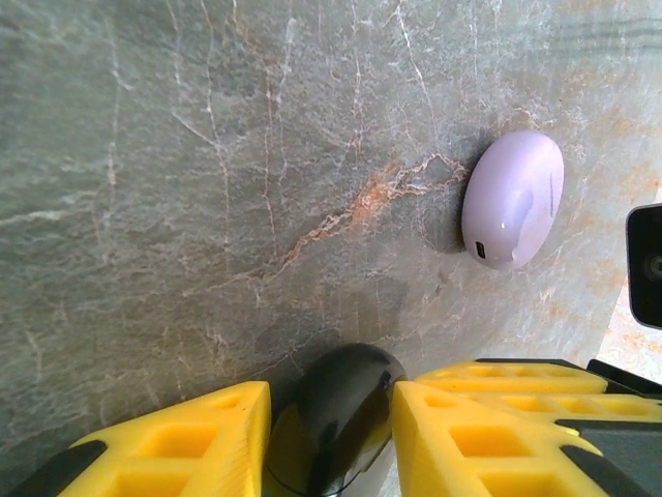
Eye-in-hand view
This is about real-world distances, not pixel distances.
**Question:** Now find how far the spot at pixel (457,353) is from the spot at pixel (290,150).
**Answer:** 13.3 cm

**Question:** which one closer to camera, the spot at pixel (641,196) or the spot at pixel (290,150)?
**Answer:** the spot at pixel (290,150)

**Question:** Camera-to-spot at pixel (126,237) range?
**Answer:** 6.5 cm

**Question:** Give the depth of the spot at pixel (56,303) relative to the camera.
**Answer:** 6.0 cm

